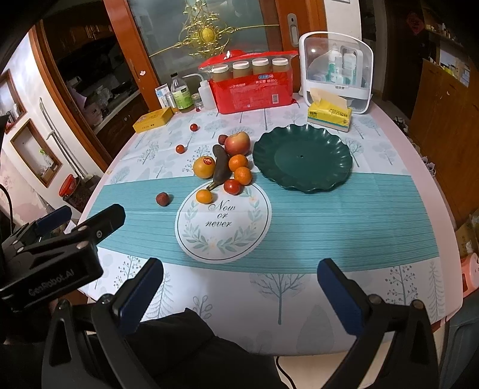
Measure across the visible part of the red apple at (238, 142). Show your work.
Actual size ≈ 6.4 cm
Edge pixels: (224, 144), (250, 142)
Size in pixels = sqrt((250 - 224)^2 + (144 - 142)^2) = 26 px
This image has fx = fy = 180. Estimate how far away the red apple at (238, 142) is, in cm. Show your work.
Distance from the camera = focal length * actual size / size in pixels = 180 * 6.4 / 26 = 44.3 cm
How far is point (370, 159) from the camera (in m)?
0.38
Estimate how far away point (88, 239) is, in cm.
7.9
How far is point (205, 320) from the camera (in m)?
0.26
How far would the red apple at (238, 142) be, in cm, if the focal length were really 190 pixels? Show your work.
Distance from the camera = focal length * actual size / size in pixels = 190 * 6.4 / 26 = 46.8 cm
